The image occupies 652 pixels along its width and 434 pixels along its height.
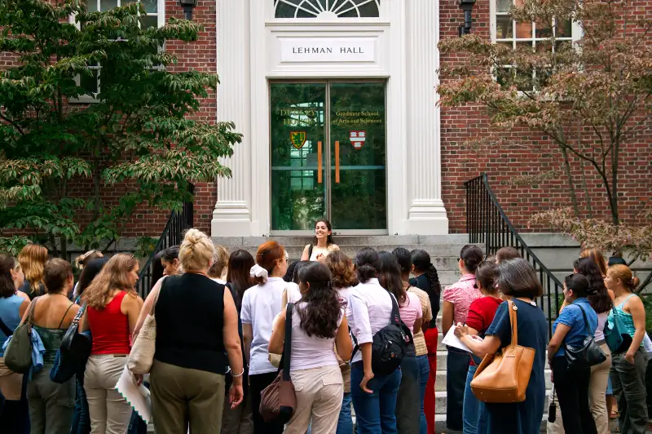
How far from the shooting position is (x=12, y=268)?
6715 mm

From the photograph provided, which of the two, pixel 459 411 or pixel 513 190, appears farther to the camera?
pixel 513 190

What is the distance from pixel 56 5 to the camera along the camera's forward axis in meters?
10.9

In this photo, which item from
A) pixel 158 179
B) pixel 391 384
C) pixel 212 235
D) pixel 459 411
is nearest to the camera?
pixel 391 384

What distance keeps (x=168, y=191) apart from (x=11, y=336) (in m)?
4.40

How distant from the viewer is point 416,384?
242 inches

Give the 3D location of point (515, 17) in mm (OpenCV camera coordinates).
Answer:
(2634, -2770, 11141)

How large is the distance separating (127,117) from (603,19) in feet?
21.4

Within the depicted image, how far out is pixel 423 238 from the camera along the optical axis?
12.1 metres

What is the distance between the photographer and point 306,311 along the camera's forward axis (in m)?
5.17

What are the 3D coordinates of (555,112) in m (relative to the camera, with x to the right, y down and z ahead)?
(2.83, -1.29, 9.88)

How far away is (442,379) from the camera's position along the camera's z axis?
8.41 metres

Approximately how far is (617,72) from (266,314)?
616 centimetres

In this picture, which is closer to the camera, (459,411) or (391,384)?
(391,384)

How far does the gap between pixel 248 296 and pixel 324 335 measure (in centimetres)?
103

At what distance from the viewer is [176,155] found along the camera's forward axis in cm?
1025

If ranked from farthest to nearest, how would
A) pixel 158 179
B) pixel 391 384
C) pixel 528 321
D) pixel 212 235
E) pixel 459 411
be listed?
pixel 212 235 > pixel 158 179 > pixel 459 411 > pixel 391 384 > pixel 528 321

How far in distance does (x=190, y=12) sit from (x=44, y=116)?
9.16ft

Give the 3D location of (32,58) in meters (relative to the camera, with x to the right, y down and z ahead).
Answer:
(-3.86, -2.08, 10.54)

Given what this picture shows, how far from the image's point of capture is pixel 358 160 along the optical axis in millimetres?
13188

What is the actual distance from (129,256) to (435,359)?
2.91 m

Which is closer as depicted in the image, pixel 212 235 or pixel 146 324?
pixel 146 324

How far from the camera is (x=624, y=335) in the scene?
23.9ft
